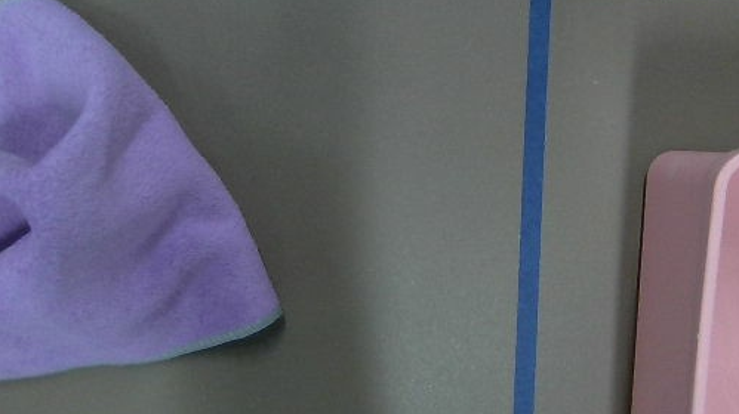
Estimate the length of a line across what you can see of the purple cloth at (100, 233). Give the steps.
Physical span ~ 16.4 cm
Endpoints: (73, 14), (117, 363)
Span in the image = sqrt((117 - 73)**2 + (363 - 14)**2) = 352 px
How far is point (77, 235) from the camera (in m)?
0.26
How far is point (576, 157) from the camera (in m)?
0.33
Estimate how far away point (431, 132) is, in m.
0.33
